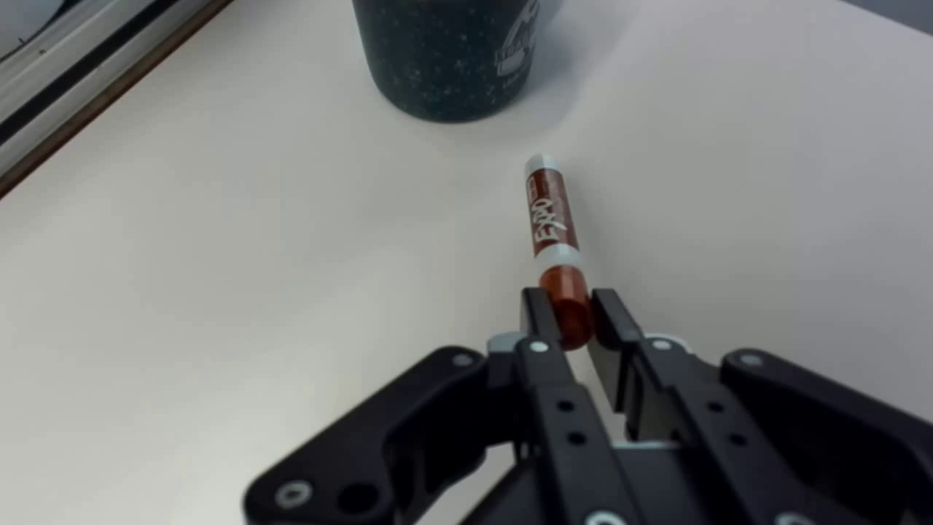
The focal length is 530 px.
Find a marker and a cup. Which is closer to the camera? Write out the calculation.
Marker: at (558, 259), depth ≈ 17.6 cm
Cup: at (448, 48), depth ≈ 24.8 cm
Comparison: 17.6 < 24.8
Closer to the camera: marker
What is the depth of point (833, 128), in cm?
29.5
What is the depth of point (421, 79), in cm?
26.7
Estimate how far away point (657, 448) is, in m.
0.10
